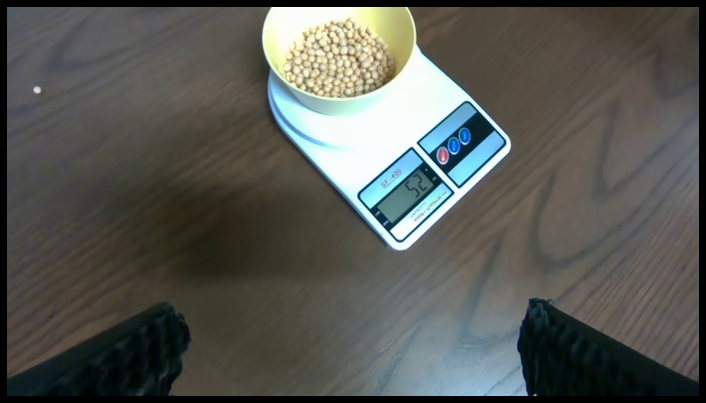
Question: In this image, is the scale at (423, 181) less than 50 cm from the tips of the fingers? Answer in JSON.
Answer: {"estimate": true}

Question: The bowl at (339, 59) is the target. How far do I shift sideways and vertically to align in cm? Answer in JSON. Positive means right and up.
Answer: {"right_cm": -1, "up_cm": 5}

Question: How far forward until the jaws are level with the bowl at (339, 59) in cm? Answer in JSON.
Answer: {"estimate_cm": 26}

